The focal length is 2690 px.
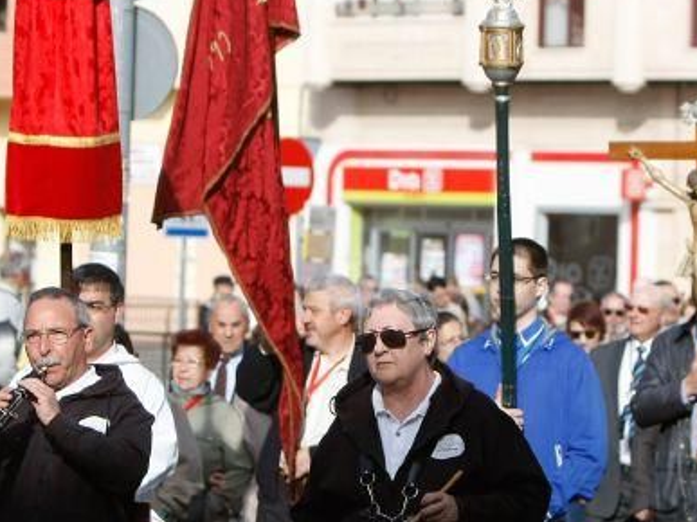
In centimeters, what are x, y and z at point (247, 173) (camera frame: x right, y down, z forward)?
(-42, -36, 1121)

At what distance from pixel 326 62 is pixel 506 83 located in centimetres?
3705

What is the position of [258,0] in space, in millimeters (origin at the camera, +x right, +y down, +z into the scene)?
(-384, -1109, 11448)

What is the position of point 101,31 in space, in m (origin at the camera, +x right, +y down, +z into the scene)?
(-0.95, -0.89, 10.40)

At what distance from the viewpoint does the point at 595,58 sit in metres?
44.1

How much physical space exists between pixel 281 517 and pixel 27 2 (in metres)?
2.26

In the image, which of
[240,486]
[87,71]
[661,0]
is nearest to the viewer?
[87,71]

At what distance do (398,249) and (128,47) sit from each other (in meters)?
34.6

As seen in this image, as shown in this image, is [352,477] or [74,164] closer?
[352,477]

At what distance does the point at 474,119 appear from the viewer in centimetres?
4607

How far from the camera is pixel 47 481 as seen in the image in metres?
7.84

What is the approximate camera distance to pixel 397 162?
46.5m

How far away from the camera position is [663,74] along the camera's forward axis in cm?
4358

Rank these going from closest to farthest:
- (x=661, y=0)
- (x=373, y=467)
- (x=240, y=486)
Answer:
(x=373, y=467) < (x=240, y=486) < (x=661, y=0)

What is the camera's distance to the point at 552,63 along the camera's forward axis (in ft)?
146

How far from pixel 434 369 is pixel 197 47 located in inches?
145

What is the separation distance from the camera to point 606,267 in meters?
44.7

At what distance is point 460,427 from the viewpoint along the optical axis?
7.71m

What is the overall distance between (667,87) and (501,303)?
34.9 meters

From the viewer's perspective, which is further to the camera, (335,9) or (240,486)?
(335,9)

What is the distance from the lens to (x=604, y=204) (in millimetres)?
44356

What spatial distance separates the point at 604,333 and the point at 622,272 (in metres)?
27.7

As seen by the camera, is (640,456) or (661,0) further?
(661,0)
